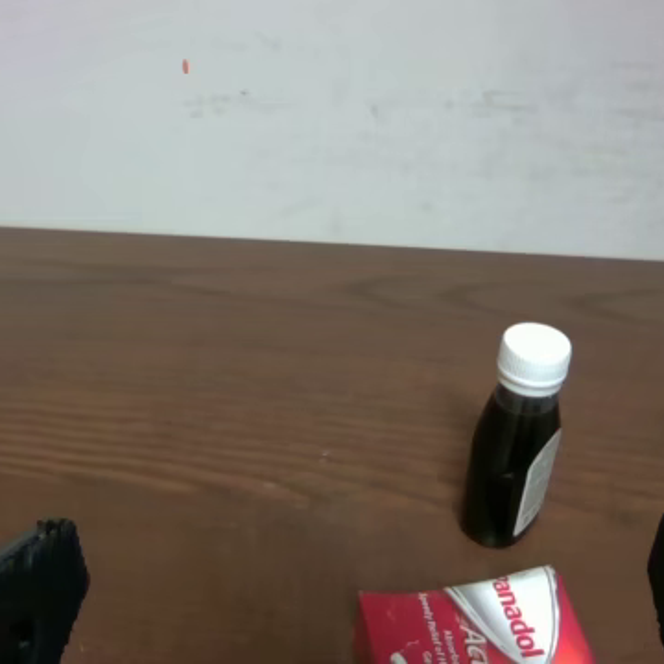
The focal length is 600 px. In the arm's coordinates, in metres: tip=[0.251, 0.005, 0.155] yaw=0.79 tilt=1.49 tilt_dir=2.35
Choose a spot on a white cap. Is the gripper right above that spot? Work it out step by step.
White cap: pixel (535, 347)
Going straight down, the gripper lands: below the picture
Error right in the picture: about 0.081 m
Error up in the picture: about 0.152 m
Picture right, in the arm's axes = (cos(yaw), sin(yaw)) = (cos(0.79), sin(0.79)) = (0.704, 0.710)
Picture up, in the arm's axes = (-sin(yaw), cos(yaw)) = (-0.710, 0.704)
Move = error right * picture right + error up * picture up = 0.081 * (0.704, 0.710) + 0.152 * (-0.710, 0.704) = (-0.051, 0.165) m
Target = tip + move = (0.251, 0.005) + (-0.051, 0.165) = (0.200, 0.170) m
Length of the move = sqrt((-0.051)^2 + 0.165^2) = 0.173 m
Lined up (within 0.02 m)? 0.173 >= 0.02, so no
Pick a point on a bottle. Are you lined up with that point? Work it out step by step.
Bottle: pixel (519, 430)
Going straight down, the gripper lands: below the picture
Error right in the picture: about 0.078 m
Error up in the picture: about 0.142 m
Picture right, in the arm's axes = (cos(yaw), sin(yaw)) = (cos(0.79), sin(0.79)) = (0.704, 0.710)
Picture up, in the arm's axes = (-sin(yaw), cos(yaw)) = (-0.710, 0.704)
Move = error right * picture right + error up * picture up = 0.078 * (0.704, 0.710) + 0.142 * (-0.710, 0.704) = (-0.046, 0.155) m
Target = tip + move = (0.251, 0.005) + (-0.046, 0.155) = (0.205, 0.160) m
Length of the move = sqrt((-0.046)^2 + 0.155^2) = 0.162 m
Lined up (within 0.02 m)? 0.162 >= 0.02, so no
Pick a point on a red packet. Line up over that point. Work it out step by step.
Red packet: pixel (493, 620)
Going straight down, the gripper lands: below the picture
Error right in the picture: about 0.060 m
Error up in the picture: about 0.075 m
Picture right, in the arm's axes = (cos(yaw), sin(yaw)) = (cos(0.79), sin(0.79)) = (0.704, 0.710)
Picture up, in the arm's axes = (-sin(yaw), cos(yaw)) = (-0.710, 0.704)
Move = error right * picture right + error up * picture up = 0.060 * (0.704, 0.710) + 0.075 * (-0.710, 0.704) = (-0.011, 0.095) m
Target = tip + move = (0.251, 0.005) + (-0.011, 0.095) = (0.240, 0.100) m
Length of the move = sqrt((-0.011)^2 + 0.095^2) = 0.096 m
Lined up before moving (within 0.02 m)? 0.096 >= 0.02, so no
